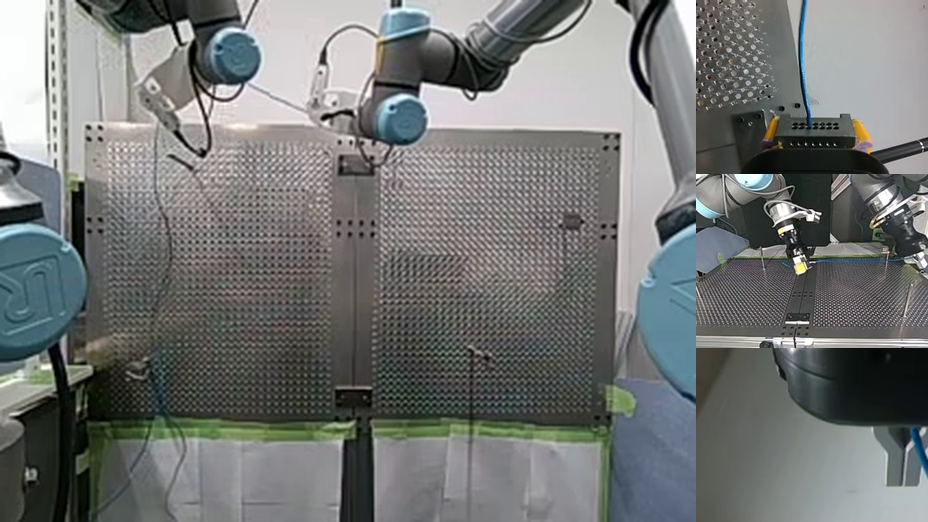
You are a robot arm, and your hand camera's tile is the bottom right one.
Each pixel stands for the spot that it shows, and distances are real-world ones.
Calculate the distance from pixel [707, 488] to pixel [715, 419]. ~0.38m
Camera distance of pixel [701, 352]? ~2.29m
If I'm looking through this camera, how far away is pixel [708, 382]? ~2.35m
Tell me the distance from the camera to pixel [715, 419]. ~2.20m
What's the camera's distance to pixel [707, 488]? ~2.00m
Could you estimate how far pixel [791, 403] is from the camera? ~1.85m
